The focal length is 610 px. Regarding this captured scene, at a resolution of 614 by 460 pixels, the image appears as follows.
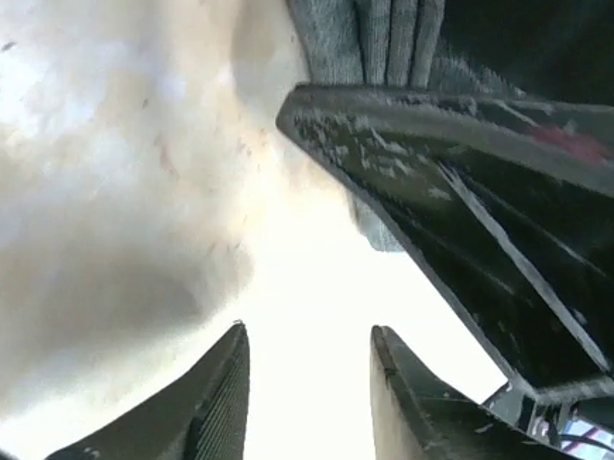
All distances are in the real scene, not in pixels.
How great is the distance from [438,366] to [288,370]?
0.369ft

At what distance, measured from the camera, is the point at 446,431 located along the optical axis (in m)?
0.083

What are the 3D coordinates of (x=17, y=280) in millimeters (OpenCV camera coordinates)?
(-53, 9, 111)

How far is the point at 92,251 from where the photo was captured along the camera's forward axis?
121 mm

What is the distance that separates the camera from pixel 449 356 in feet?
0.919

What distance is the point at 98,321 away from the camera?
127 mm

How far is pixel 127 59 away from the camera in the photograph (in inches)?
4.50

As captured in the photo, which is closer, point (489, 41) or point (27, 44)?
point (27, 44)

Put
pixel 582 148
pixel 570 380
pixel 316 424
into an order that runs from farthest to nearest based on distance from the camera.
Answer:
pixel 316 424
pixel 570 380
pixel 582 148

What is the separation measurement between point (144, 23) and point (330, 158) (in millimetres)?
44

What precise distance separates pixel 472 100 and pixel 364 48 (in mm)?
53

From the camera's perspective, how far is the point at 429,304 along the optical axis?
246 mm

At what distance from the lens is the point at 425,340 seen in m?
0.255

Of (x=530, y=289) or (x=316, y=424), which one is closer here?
(x=530, y=289)

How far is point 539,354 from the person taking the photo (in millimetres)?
124

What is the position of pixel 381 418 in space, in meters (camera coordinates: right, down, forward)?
(0.015, 0.038, 0.122)

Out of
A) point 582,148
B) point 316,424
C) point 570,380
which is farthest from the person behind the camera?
point 316,424

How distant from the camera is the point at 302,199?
0.165m

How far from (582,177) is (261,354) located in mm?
109

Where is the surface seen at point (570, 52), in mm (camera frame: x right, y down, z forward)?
(60, -40, 140)

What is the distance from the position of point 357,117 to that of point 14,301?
7.1 centimetres

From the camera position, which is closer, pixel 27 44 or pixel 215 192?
pixel 27 44
